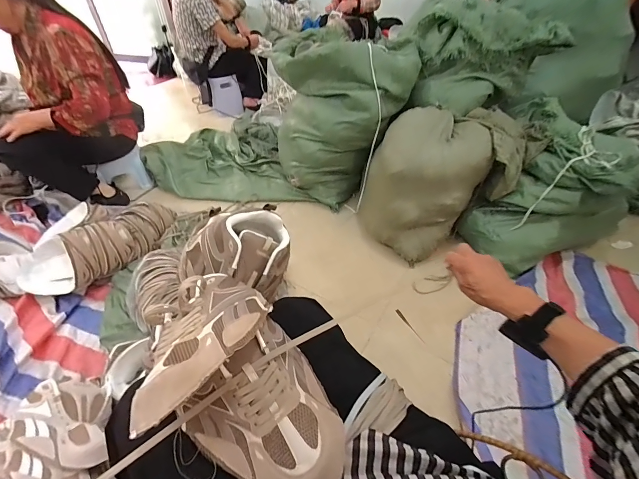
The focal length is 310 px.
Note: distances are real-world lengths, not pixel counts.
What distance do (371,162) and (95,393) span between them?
107.7 centimetres

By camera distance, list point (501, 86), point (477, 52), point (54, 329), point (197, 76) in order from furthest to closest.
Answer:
point (197, 76)
point (501, 86)
point (477, 52)
point (54, 329)

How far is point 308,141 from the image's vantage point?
51.42 inches

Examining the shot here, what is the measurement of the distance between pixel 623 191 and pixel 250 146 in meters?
1.61

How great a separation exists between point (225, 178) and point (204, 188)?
0.12m

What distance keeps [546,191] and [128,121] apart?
5.399ft

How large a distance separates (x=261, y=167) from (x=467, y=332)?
3.949 ft

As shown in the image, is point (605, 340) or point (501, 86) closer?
point (605, 340)

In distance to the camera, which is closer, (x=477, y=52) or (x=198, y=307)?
(x=198, y=307)

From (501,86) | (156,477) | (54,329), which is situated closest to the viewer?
(156,477)

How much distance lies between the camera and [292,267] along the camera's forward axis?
1.15m

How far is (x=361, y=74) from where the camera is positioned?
1.12 metres

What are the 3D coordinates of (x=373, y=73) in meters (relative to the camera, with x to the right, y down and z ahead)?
(0.191, -0.592, 1.114)

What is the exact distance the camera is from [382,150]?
3.721ft

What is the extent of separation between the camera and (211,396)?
37.7 cm

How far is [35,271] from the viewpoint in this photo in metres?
1.07

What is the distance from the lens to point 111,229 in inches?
43.79

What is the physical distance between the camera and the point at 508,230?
42.92 inches

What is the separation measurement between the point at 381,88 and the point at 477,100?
1.274 feet

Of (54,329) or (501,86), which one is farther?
(501,86)

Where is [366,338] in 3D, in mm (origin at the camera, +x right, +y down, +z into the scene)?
(147, 314, 1001)

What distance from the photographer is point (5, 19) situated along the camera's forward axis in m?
1.06

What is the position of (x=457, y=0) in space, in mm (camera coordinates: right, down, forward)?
(536, -930, 1222)
